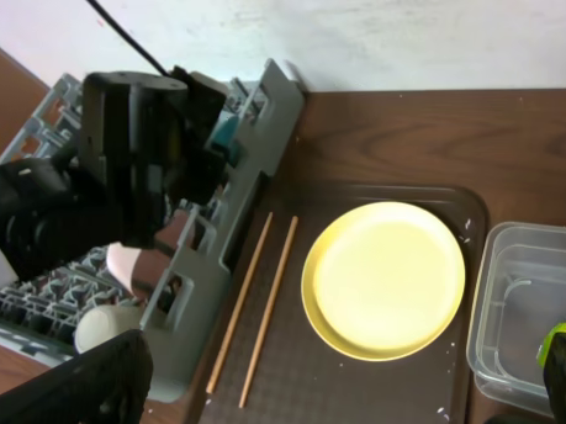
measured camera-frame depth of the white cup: 43.4 cm
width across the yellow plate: 18.6 cm
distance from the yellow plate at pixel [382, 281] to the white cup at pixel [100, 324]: 31.5 cm
